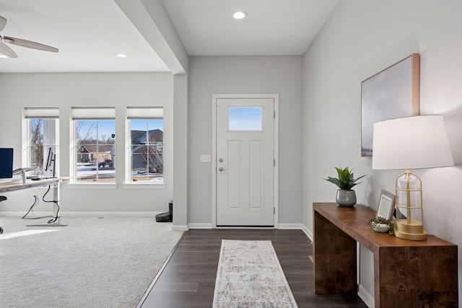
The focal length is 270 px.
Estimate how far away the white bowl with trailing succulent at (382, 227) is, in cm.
137.2
